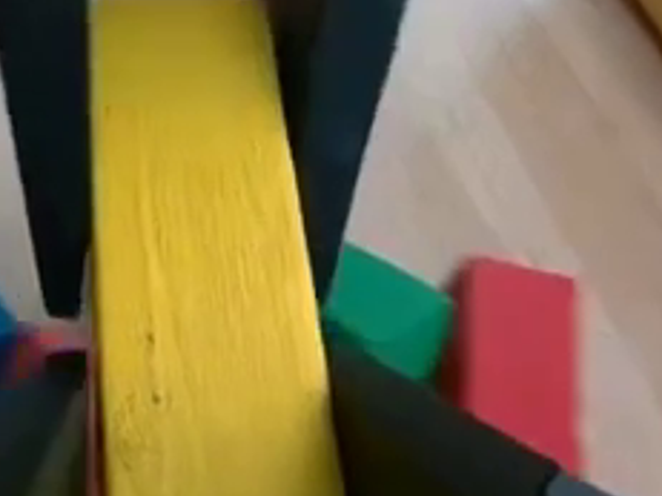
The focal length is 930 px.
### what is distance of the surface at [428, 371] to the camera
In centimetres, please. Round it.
22 cm from the camera.

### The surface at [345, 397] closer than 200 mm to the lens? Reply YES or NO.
YES

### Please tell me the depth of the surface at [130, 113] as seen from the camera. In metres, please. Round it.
Roughly 0.11 m from the viewpoint.

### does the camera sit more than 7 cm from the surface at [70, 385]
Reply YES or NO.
YES

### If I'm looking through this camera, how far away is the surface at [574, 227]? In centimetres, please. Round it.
That's 29 cm.

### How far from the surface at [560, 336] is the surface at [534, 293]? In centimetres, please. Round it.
That's roughly 1 cm.

